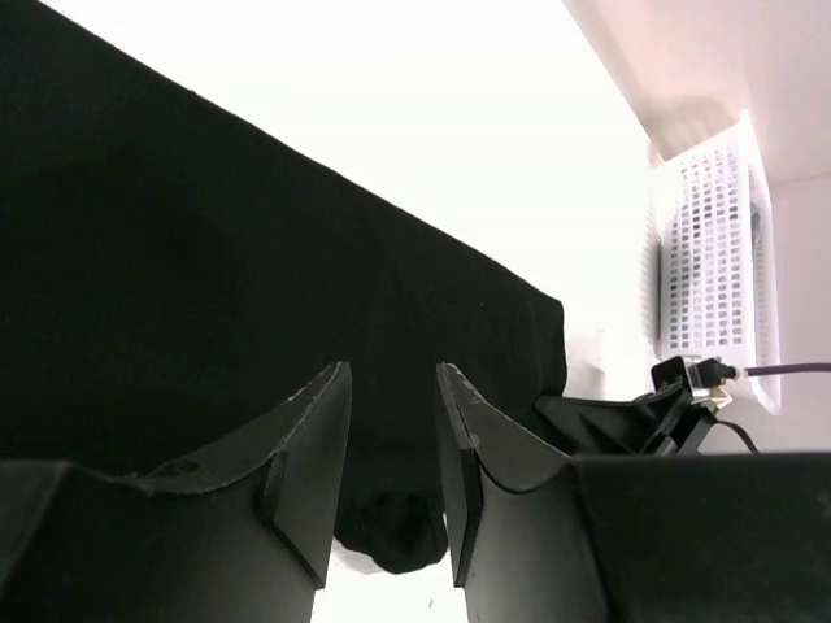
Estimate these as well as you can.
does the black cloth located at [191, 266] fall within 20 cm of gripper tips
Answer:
yes
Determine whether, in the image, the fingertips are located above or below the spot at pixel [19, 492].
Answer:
above
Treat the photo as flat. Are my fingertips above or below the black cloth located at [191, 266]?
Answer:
below
